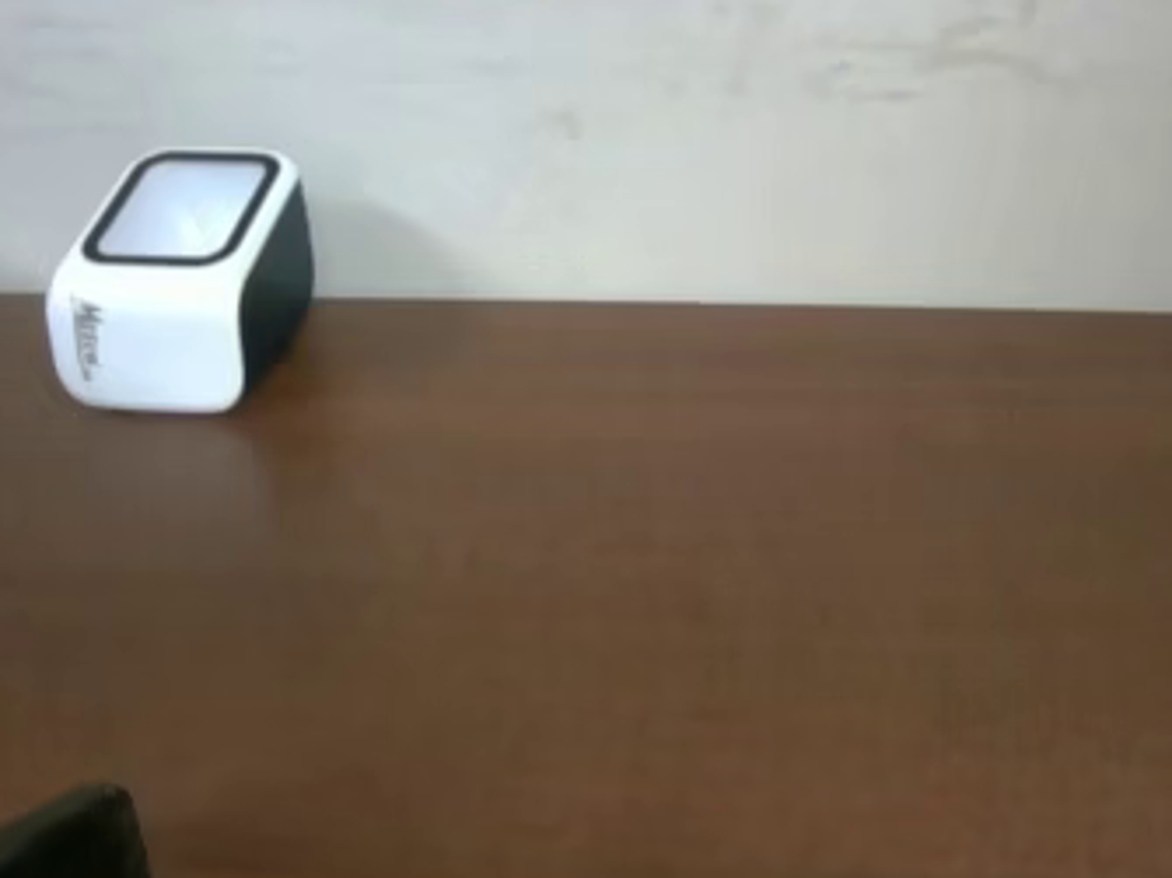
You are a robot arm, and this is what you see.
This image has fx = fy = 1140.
Would a 20 centimeters slot accommodate the white barcode scanner widthwise? Write 1 for yes and 0 for no. 1
How far is the white barcode scanner from where the picture was taken? Answer in centimeters. Digits only. 49.6
